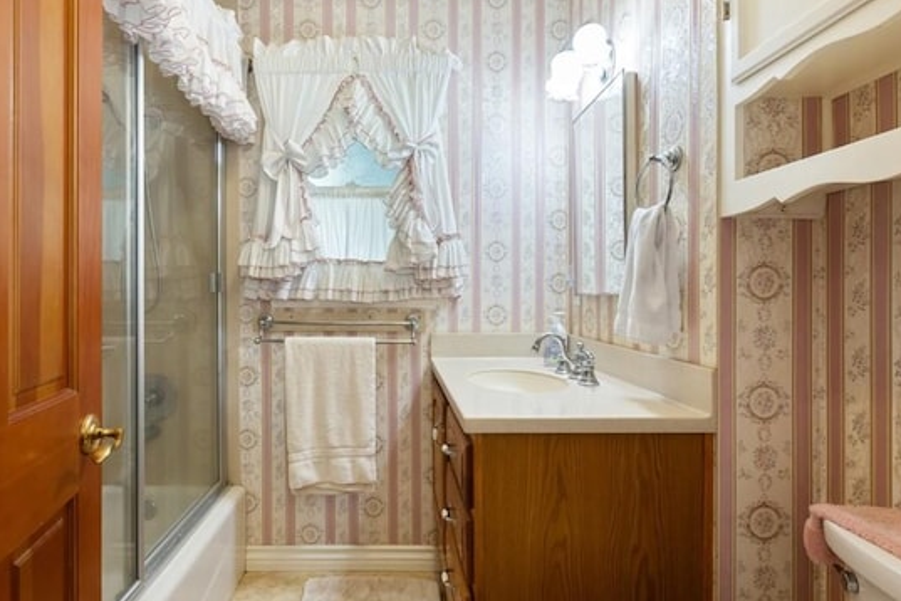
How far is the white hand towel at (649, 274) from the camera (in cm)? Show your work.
Edges: (657, 203), (650, 345)
Physical span ≈ 35.7 cm
Apparent span = √((657 − 650)² + (345 − 203)²) = 142 px
Focal length ≈ 500 px
Depth = focal length × physical span ÷ apparent span = 500 × 35.7 ÷ 142 = 125.7 cm
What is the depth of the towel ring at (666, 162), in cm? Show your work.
Edges: (680, 146), (663, 204)
Physical span ≈ 15.5 cm
Apparent span = √((680 − 663)² + (204 − 146)²) = 60 px
Depth = focal length × physical span ÷ apparent span = 500 × 15.5 ÷ 60 = 129.2 cm
